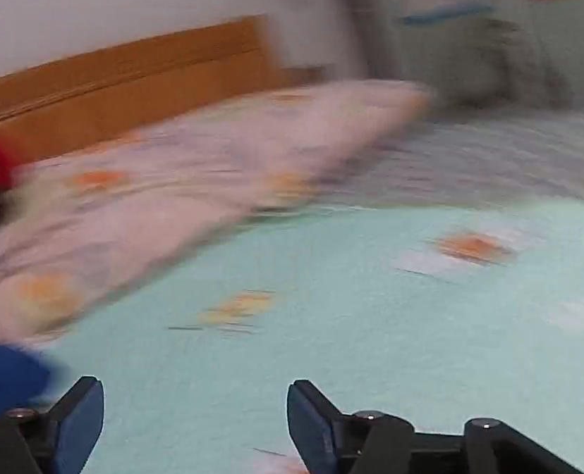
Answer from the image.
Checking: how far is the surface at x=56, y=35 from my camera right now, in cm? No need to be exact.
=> Maybe 145 centimetres.
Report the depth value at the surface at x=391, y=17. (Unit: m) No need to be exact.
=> I'd estimate 2.41 metres.
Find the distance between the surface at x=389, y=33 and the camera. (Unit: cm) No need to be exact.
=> 246 centimetres, roughly.
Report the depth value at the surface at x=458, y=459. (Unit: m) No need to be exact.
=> Estimated at 0.08 metres.
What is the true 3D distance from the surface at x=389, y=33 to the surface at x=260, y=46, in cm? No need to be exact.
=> The distance is about 90 centimetres.
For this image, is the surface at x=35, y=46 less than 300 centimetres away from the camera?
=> Yes
